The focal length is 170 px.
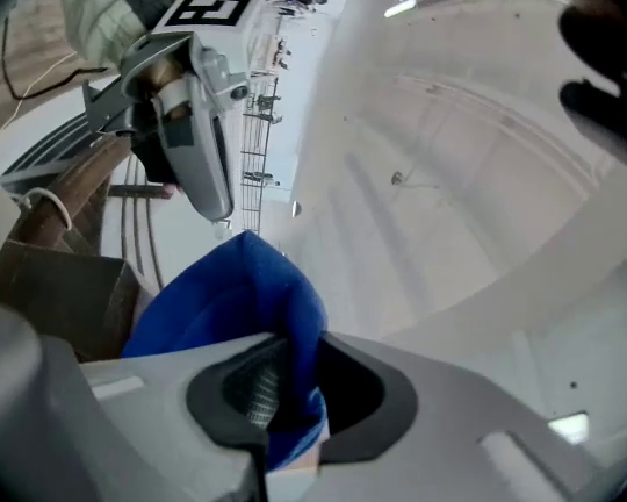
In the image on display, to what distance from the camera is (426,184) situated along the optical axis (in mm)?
2272

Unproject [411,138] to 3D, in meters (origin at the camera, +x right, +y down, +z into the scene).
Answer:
(1.693, -1.893, 2.461)

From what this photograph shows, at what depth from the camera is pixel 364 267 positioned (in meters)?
3.464

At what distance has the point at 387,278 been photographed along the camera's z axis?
9.561 ft

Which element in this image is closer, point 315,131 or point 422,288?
point 422,288

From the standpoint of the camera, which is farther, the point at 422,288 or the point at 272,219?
the point at 272,219

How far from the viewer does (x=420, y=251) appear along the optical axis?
237.6 centimetres

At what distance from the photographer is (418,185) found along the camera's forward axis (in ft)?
7.893

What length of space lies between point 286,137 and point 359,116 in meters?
2.083

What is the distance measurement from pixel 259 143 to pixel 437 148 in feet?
14.447

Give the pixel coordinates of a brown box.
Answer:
(52,287)

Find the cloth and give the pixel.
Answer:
[240,296]

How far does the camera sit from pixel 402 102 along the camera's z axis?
2.545 meters

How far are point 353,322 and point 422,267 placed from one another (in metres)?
1.926

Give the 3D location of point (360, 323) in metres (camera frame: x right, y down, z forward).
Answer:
(0.958, 1.477, 3.385)

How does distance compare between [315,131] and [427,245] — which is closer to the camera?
[427,245]

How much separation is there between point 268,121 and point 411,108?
358.7 centimetres

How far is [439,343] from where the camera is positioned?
2.340ft

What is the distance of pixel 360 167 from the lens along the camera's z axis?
3.736m
